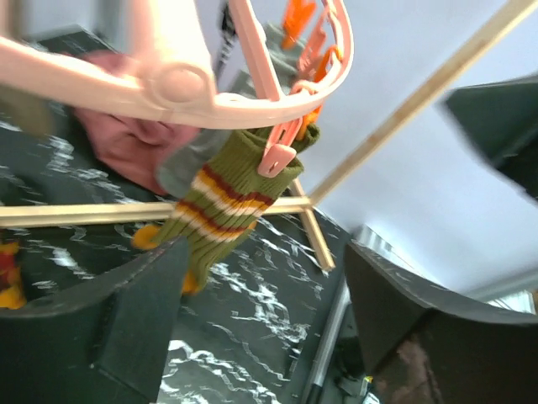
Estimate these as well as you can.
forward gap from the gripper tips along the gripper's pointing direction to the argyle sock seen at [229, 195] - 9.9 cm
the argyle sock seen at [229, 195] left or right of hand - left
